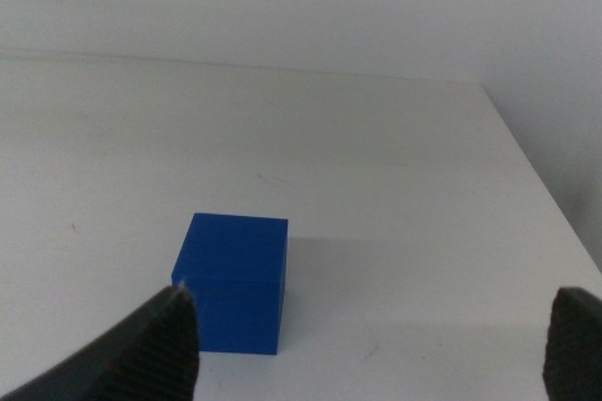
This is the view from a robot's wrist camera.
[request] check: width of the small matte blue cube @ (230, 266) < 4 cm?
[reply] no
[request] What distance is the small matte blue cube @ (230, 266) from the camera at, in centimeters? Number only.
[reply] 27.4
